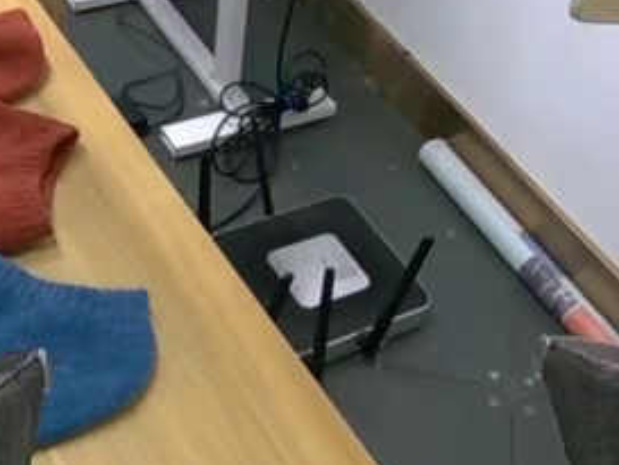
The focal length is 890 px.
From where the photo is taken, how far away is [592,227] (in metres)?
1.271

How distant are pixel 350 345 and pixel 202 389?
0.790 m

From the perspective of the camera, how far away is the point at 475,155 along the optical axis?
1390 millimetres

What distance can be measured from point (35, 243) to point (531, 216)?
103.7 cm

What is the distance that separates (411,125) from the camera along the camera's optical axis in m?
1.501

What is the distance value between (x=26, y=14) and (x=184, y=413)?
256 millimetres

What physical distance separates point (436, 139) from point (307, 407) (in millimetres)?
1137

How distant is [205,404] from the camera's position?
326 millimetres

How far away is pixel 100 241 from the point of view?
376 mm

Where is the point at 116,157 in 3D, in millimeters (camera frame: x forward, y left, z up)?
(416, 92, 35)

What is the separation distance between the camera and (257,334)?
354 mm

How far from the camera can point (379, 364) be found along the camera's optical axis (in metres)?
1.151

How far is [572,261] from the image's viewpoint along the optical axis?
1.270 meters

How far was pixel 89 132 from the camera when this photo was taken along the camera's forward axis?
1.395 ft

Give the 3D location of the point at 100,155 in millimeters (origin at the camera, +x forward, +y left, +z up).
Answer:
(416, 99, 36)

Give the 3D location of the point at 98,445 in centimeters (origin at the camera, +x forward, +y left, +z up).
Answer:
(30.6, 7.5, -7.6)

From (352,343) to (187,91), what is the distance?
0.606 metres
